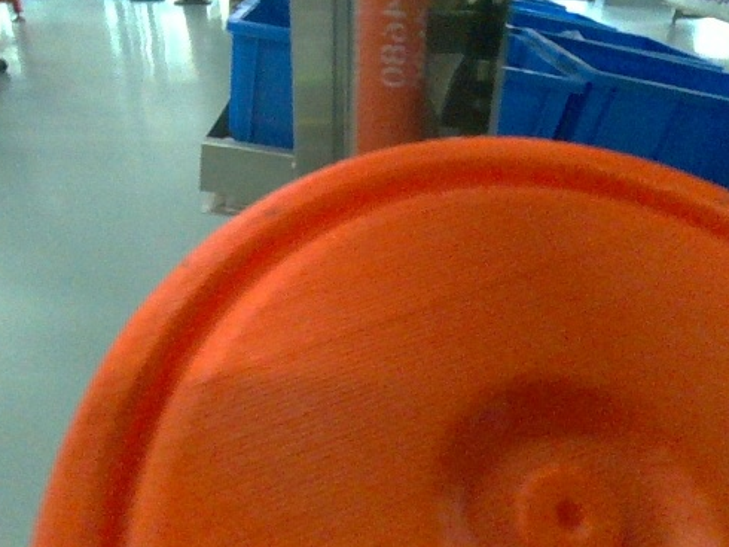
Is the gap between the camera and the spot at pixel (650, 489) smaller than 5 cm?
Nope

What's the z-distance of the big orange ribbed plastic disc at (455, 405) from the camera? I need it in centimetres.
9.0 cm

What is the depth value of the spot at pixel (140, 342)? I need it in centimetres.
9.2 cm

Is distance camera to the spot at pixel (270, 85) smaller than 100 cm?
Yep

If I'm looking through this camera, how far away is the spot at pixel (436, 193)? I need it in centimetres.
10.9 cm

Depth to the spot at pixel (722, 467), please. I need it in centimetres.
8.8 cm

